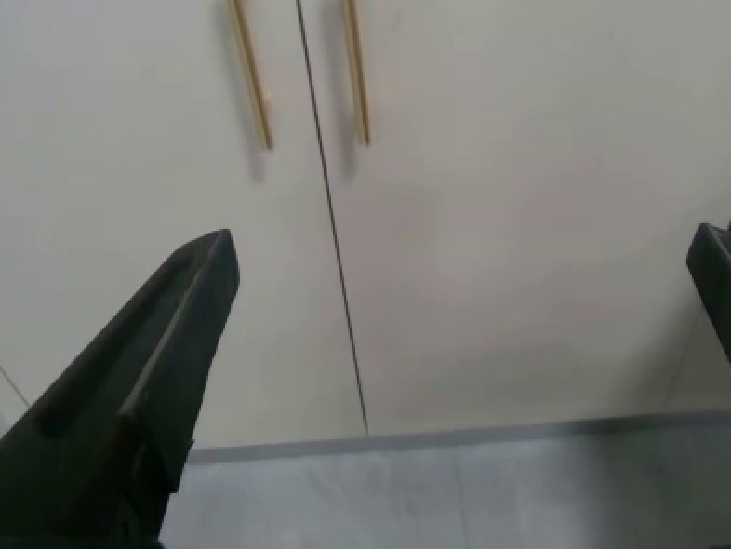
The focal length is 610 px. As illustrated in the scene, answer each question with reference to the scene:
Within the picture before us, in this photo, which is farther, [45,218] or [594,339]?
[594,339]

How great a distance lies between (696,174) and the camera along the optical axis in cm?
53.9

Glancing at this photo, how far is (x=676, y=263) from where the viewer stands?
1.994ft

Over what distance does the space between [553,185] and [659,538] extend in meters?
0.52

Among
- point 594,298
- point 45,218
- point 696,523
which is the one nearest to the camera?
point 45,218

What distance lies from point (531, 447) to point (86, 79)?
717mm

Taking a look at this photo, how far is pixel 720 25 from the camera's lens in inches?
17.72

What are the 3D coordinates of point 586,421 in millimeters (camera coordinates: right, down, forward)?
(325, 215, 866)

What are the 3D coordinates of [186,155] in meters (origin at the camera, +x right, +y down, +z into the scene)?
(-0.141, -0.095, 0.501)

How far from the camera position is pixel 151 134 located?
0.49 m

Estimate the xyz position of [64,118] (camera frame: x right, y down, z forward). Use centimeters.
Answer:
(-22.3, -11.6, 47.3)

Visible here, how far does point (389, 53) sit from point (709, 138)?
298 millimetres

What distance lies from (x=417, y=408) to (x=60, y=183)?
453 millimetres

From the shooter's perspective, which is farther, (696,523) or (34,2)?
(696,523)

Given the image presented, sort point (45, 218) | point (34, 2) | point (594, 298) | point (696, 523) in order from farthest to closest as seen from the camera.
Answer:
point (696, 523)
point (594, 298)
point (45, 218)
point (34, 2)

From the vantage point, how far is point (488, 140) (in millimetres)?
508

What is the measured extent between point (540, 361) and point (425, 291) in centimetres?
18.7

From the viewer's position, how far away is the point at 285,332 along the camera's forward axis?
644 millimetres

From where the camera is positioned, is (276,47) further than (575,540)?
No

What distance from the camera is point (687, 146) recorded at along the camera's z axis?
0.52 meters

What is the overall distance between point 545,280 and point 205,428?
0.44 metres

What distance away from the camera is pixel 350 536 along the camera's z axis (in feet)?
2.64

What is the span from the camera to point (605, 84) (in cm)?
47.9
